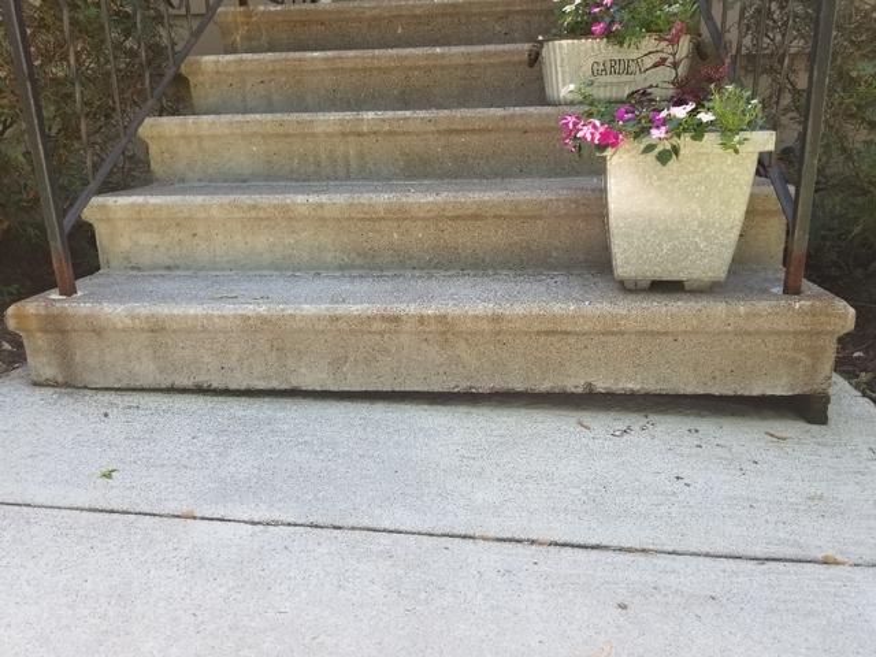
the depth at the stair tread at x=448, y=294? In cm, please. 186
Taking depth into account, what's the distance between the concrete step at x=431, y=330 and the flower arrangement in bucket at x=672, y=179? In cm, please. 49
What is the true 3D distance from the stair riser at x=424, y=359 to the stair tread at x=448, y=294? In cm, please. 13
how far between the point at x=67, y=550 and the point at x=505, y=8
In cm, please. 169
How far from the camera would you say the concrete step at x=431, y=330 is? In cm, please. 181
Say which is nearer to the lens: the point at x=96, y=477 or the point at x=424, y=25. point at x=96, y=477
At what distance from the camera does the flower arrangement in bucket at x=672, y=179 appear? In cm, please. 171
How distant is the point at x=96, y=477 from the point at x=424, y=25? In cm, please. 147
